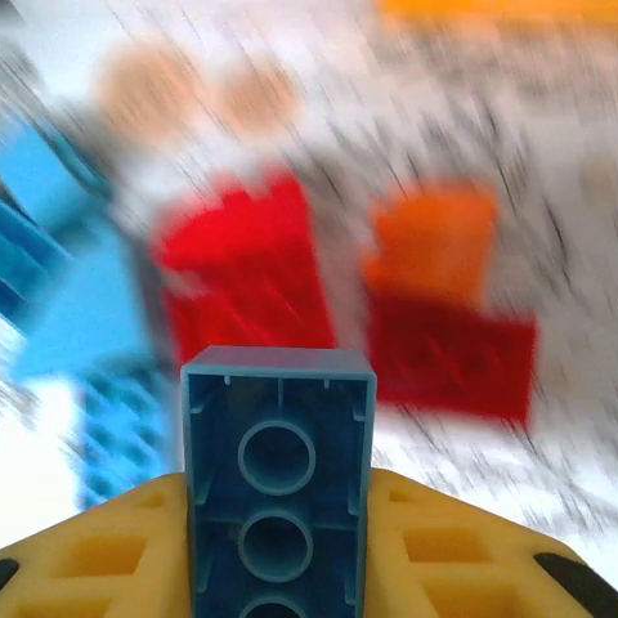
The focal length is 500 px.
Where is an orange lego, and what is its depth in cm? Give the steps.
Pixel: (434, 237)
Endpoints: (375, 228), (489, 249)
Size in pixels = sqrt((489 - 375)**2 + (249 - 228)**2) = 116 px
Physical size ~ 3.6 cm
Distance from the camera = focal length * physical size / size in pixels = 500 * 3.6 / 116 = 15.5 cm
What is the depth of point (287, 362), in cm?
8.1
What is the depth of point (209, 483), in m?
0.08
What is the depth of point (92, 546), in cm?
7.1
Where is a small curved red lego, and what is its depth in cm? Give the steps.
Pixel: (439, 354)
Endpoints: (370, 344), (531, 369)
Size in pixels = sqrt((531 - 370)**2 + (369 - 344)**2) = 163 px
Physical size ~ 4.6 cm
Distance from the camera = focal length * physical size / size in pixels = 500 * 4.6 / 163 = 14.1 cm
